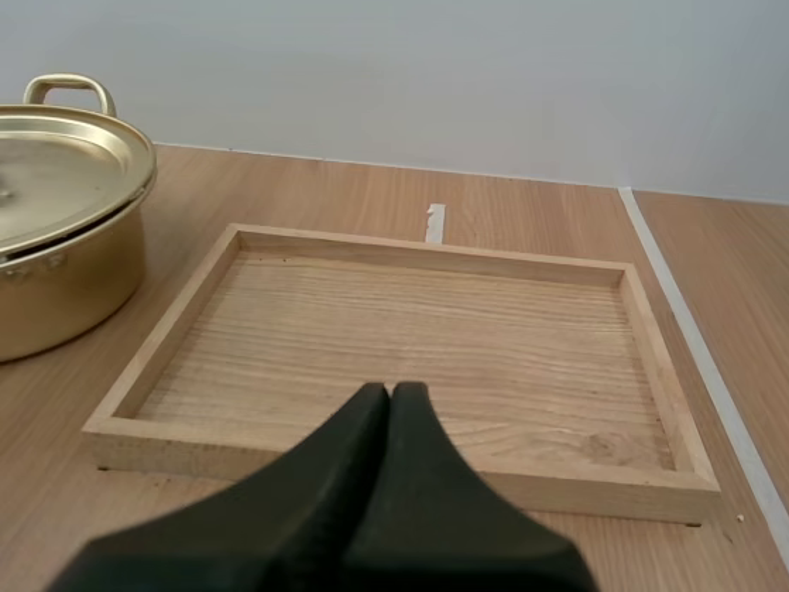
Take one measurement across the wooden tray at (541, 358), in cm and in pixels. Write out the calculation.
Physical size ≈ 26.1 cm
Edges: (144, 343), (683, 395)
Size in the image = √((683 - 144)² + (395 - 343)²) = 542 px
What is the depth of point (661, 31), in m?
0.41
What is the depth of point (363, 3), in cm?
40.9
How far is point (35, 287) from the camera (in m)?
0.25
